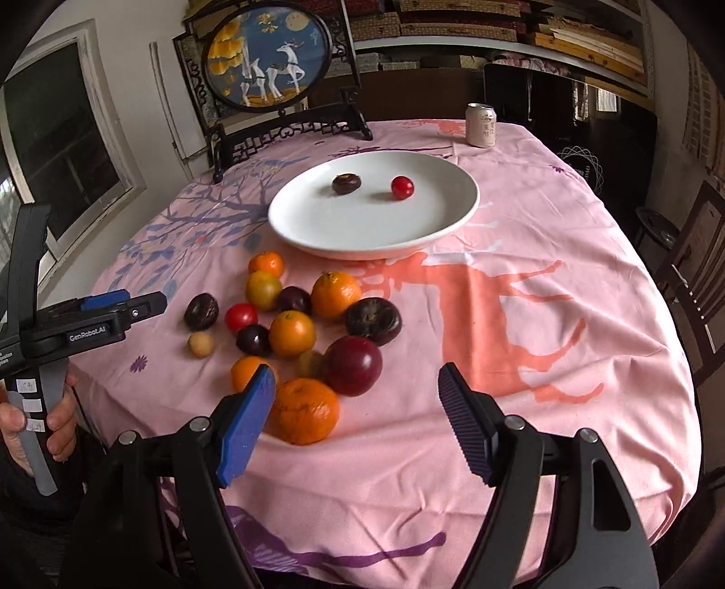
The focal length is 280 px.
Judging by depth only, is pixel (409,248) nearer to the viewer than pixel (458,98)? Yes or no?

Yes

I'd like the distance from the camera to pixel (456,304). Measure in inches.

9 inches

Tell me which of pixel (523,129) and pixel (361,156) sits nearer to the lens.

Pixel (361,156)

i need the depth for pixel (404,71)
Measure in inches.

37 inches

what is distance of pixel (293,155) to the camera
Measure in inches.

22 inches

